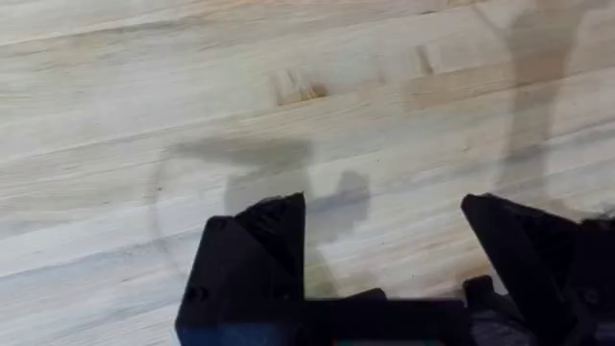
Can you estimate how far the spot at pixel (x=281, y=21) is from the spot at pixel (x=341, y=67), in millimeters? 104
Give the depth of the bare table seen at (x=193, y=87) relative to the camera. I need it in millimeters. 464
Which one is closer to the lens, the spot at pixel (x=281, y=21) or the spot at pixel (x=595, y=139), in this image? spot at pixel (x=281, y=21)
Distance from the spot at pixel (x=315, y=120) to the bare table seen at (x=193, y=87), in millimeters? 170
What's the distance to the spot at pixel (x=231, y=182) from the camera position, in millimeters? 477
